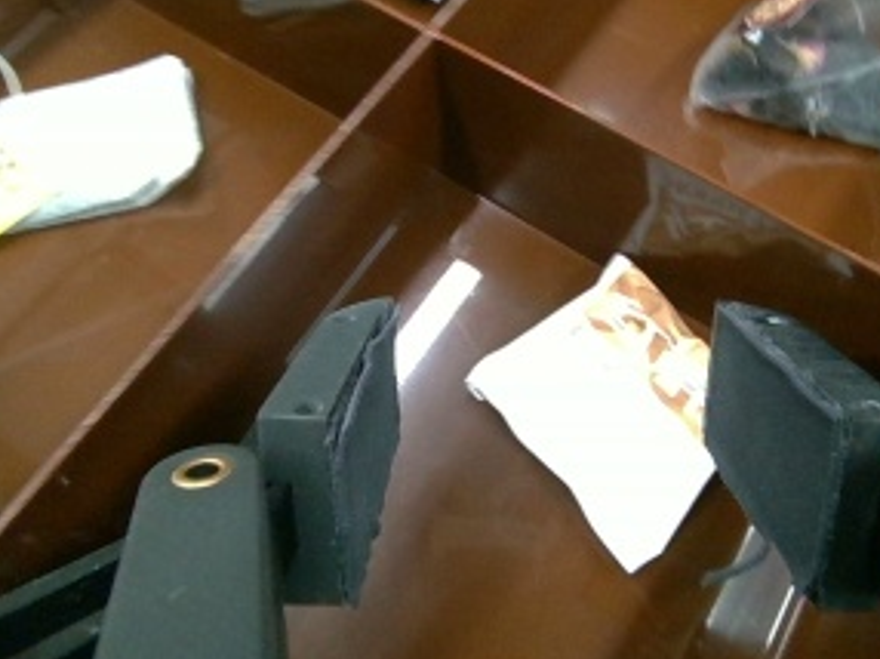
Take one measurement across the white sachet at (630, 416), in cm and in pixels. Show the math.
Actual size: about 5.0 cm
Edges: (546, 318), (698, 495)
Size in the image = sqrt((698 - 546)^2 + (495 - 318)^2) = 233 px
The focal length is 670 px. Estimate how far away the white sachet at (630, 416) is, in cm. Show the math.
Depth = focal length * actual size / size in the image = 670 * 5.0 / 233 = 14.4 cm
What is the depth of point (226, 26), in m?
0.171
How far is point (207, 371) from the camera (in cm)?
12.2
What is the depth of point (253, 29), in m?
0.164
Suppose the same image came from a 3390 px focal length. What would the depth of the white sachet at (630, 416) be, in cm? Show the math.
Depth = focal length * actual size / size in the image = 3390 * 5.0 / 233 = 72.7 cm
